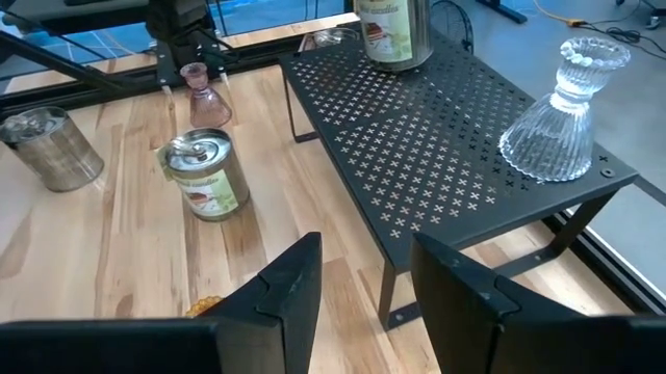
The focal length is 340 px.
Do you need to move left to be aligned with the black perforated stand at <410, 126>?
No
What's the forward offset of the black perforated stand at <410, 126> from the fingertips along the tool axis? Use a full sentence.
Ignoring sideways offset, the black perforated stand at <410, 126> is ahead of the fingertips along the approach axis by 22.1 cm.
